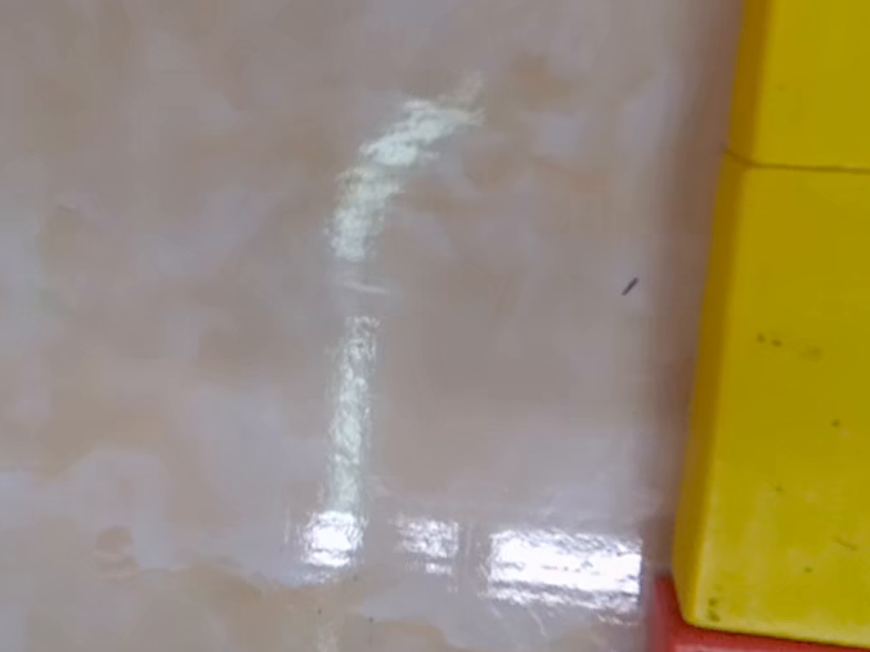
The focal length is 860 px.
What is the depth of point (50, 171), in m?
0.136
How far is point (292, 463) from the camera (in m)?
0.141
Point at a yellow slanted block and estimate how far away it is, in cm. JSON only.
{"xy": [847, 282], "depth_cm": 10.5}
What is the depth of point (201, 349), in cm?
13.8
